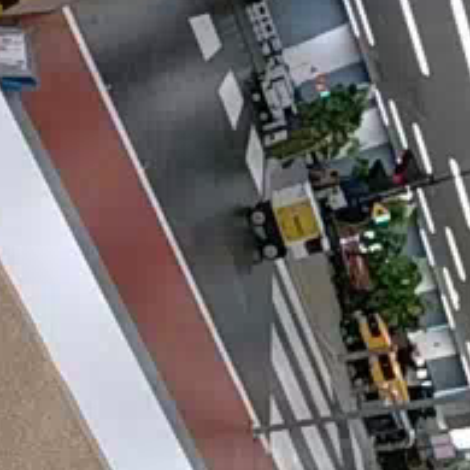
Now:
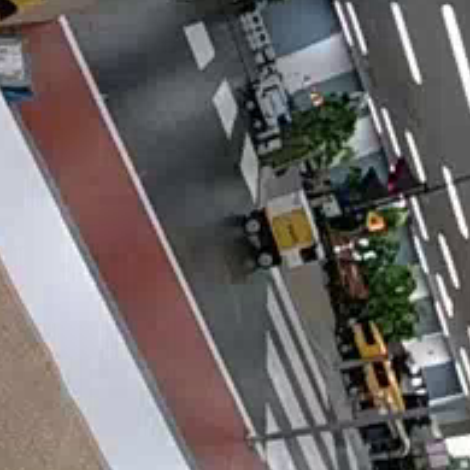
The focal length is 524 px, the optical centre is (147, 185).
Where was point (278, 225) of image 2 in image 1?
[283, 217]
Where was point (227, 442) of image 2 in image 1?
[231, 434]
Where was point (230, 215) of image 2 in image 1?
[235, 207]
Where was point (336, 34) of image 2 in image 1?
[343, 25]
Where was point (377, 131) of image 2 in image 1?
[384, 123]
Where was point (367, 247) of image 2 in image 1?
[373, 239]
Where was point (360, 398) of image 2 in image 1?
[365, 390]
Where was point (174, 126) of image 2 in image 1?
[179, 117]
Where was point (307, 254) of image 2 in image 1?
[312, 246]
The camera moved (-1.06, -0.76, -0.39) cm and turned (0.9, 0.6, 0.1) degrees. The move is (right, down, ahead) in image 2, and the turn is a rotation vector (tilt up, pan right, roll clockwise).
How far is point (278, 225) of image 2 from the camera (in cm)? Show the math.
Match in image 1: (283, 217)
Lens distortion: small
Corrected for the turn = (283, 217) rotated by (-0.9, -0.6, -0.1) degrees = (277, 225)
Shift in x = 277 - 278 = -1 px, too small to triangulate
Depth: about 536.3 cm
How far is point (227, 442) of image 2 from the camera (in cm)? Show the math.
Match in image 1: (231, 434)
Lens distortion: small
Corrected for the turn = (231, 434) rotated by (-0.9, -0.6, -0.1) degrees = (226, 444)
Shift in y = 444 - 442 = 2 px, too small to triangulate
Depth: about 294.6 cm
